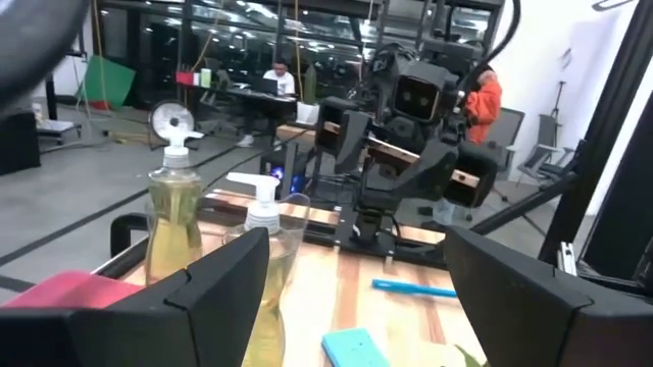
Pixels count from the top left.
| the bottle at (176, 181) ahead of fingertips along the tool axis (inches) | 10.4 |
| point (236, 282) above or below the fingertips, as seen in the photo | below |
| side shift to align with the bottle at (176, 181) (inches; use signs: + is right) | -7.4 |
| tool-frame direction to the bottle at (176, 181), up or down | down |
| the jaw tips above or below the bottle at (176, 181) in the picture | below |
